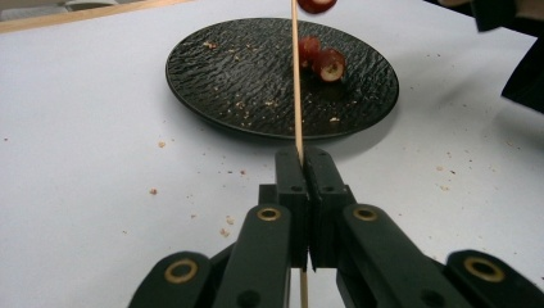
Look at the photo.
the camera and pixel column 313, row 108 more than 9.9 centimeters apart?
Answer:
Yep.
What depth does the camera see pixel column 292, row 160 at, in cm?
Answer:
9.6 centimeters.
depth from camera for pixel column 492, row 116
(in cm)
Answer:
26.2 centimeters.
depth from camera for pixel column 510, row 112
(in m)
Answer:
0.268 meters.
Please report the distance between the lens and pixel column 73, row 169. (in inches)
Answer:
7.2 inches.
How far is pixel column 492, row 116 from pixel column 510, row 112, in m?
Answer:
0.024 meters.
